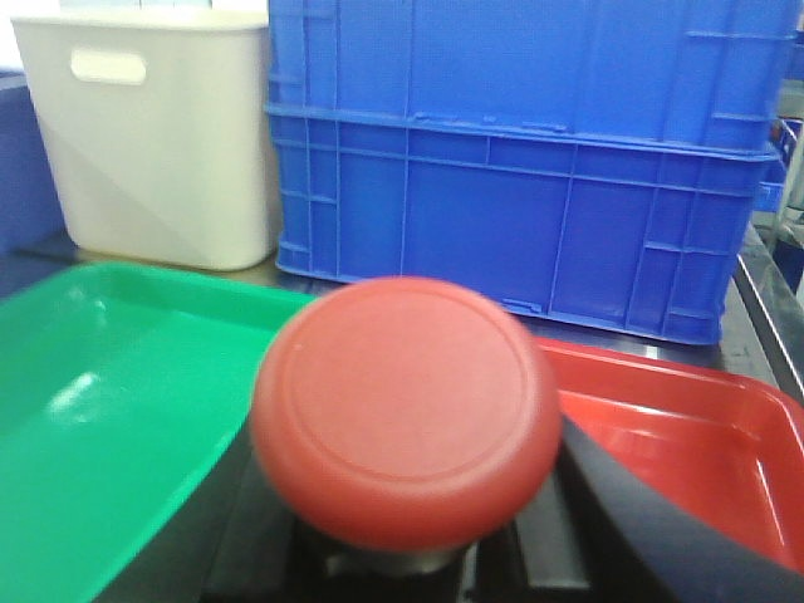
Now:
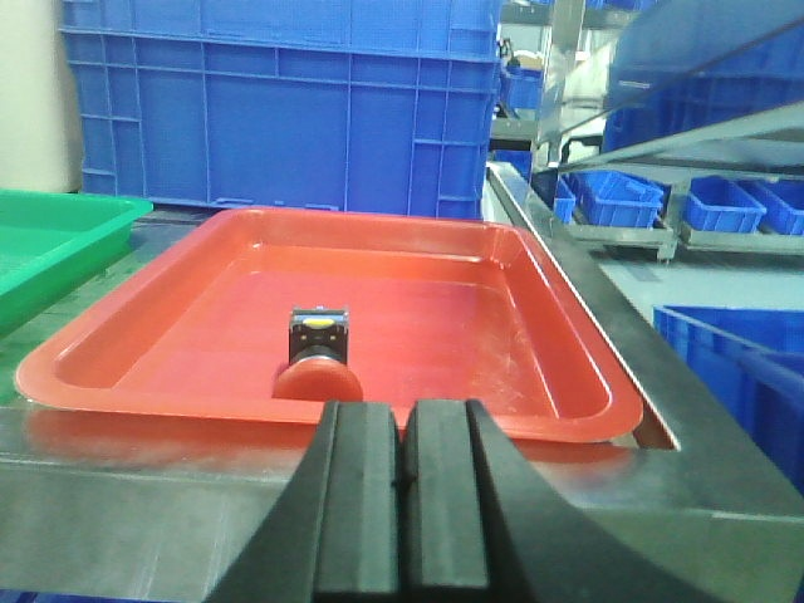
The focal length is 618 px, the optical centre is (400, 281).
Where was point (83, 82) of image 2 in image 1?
[285, 161]
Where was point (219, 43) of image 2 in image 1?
[425, 129]
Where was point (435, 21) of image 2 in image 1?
[692, 110]
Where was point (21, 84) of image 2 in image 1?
[228, 164]
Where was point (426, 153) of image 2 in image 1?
[658, 260]
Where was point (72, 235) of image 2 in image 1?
[268, 337]
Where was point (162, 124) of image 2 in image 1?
[360, 207]
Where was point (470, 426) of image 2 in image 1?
on the gripper
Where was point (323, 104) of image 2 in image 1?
[536, 197]
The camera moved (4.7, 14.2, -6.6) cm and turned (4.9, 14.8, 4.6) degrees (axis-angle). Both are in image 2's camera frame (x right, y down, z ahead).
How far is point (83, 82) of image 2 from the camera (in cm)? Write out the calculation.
In image 1: (285, 161)
Lens distortion: small
Without the rotation = (285, 161) rotated by (-4.9, -14.8, -4.6) degrees = (102, 224)
Parallax in y = 224 - 82 = 142 px
Pixels from centre = 224 - 281 = -57 px
Depth = (focal length * move down - pixels from centre * move ahead) / parallax = (618 * 14.2 - (-57) * (-6.6)) / 142 = (8775.6 - 376.2) / 142 = 8399.4 / 142 = 59.2 cm
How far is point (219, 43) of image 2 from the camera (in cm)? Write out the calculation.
In image 1: (425, 129)
Lens distortion: small
Without the rotation = (425, 129) rotated by (-4.9, -14.8, -4.6) degrees = (254, 186)
Parallax in y = 186 - 43 = 143 px
Pixels from centre = 186 - 281 = -95 px
Depth = (focal length * move down - pixels from centre * move ahead) / parallax = (618 * 14.2 - (-95) * (-6.6)) / 143 = (8775.6 - 627) / 143 = 8148.6 / 143 = 57.0 cm
